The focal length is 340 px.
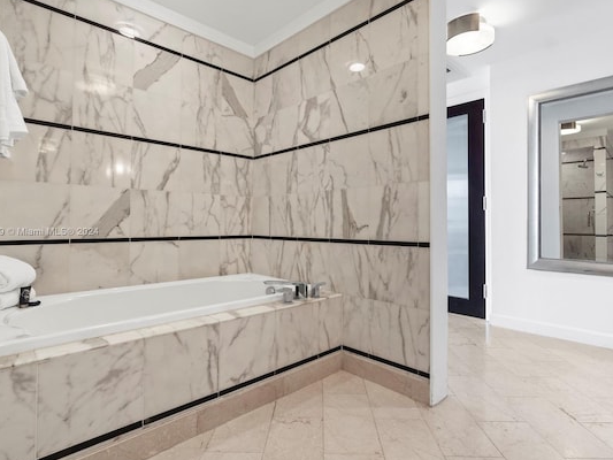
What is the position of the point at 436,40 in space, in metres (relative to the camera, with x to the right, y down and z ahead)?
(0.72, -1.04, 1.83)

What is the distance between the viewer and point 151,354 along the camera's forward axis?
55.2 inches

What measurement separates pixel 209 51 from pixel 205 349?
7.65ft

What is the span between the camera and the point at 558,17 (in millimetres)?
2437

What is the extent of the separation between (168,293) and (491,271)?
9.51ft

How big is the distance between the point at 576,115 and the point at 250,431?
3361 mm

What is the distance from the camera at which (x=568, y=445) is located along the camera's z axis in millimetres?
1380

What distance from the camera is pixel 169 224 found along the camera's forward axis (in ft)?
8.26

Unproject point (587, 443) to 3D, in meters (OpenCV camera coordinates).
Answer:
(1.21, 0.92, 1.39)

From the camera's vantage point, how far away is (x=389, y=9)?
200 cm

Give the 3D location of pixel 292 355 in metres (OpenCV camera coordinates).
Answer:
(-0.08, 0.72, 1.91)

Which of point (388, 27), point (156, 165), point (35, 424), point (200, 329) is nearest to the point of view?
point (35, 424)

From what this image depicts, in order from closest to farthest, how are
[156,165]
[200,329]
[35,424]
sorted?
1. [35,424]
2. [200,329]
3. [156,165]

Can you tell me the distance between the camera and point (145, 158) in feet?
7.90

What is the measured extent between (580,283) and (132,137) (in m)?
3.61

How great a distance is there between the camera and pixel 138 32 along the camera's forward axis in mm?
2381

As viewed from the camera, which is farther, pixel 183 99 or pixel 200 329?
pixel 183 99

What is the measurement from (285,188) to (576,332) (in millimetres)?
2639

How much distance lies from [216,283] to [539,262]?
2.76 metres

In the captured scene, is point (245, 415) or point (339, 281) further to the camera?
point (339, 281)

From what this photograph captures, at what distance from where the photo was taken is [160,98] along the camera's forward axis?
2478mm

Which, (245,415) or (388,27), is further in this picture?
(388,27)

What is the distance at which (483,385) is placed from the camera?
1944mm
